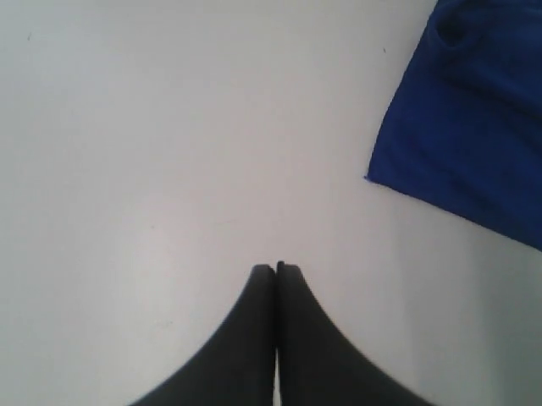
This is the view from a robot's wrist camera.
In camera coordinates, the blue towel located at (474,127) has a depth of 0.383 m.
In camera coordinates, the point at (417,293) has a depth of 0.349 m.
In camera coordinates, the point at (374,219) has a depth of 0.371 m.
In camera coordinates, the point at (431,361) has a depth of 0.332 m.
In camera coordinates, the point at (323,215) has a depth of 0.375 m.
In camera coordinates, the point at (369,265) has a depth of 0.358 m.
